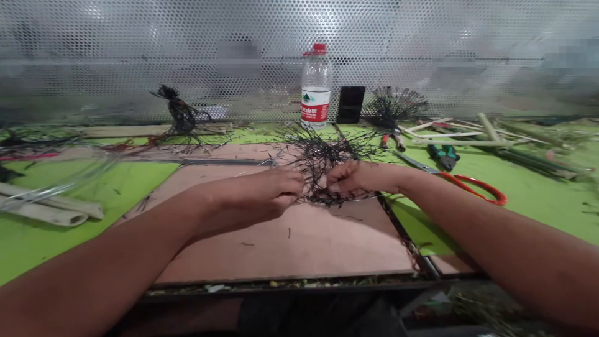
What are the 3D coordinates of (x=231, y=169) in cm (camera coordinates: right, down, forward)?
(-15.3, 0.2, 45.1)

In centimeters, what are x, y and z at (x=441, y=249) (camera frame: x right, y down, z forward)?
(18.2, 13.6, 26.6)

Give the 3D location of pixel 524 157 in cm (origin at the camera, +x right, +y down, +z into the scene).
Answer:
(55.3, -3.7, 46.2)

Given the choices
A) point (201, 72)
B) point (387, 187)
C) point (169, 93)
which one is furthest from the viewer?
point (201, 72)

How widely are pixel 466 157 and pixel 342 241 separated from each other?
44.8cm

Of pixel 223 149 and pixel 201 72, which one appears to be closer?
pixel 223 149

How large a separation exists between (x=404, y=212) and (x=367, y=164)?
0.121m

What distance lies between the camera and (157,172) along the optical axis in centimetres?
44.2

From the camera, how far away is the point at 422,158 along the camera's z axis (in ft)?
1.551

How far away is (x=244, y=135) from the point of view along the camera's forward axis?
2.038 feet

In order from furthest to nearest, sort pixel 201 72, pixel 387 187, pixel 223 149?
pixel 201 72 > pixel 223 149 > pixel 387 187

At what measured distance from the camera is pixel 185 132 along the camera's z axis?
0.577m

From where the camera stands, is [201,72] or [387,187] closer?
[387,187]

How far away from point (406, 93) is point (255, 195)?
0.674 m

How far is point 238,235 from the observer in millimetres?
301

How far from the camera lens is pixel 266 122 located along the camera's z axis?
71.9 cm

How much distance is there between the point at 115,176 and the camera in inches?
17.05

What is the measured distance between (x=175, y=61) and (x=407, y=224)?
124.1cm

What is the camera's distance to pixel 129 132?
0.647m

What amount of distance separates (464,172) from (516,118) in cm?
69.3

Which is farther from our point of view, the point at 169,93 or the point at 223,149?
the point at 223,149

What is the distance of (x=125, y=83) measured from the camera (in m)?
0.982

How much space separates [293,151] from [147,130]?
518 millimetres
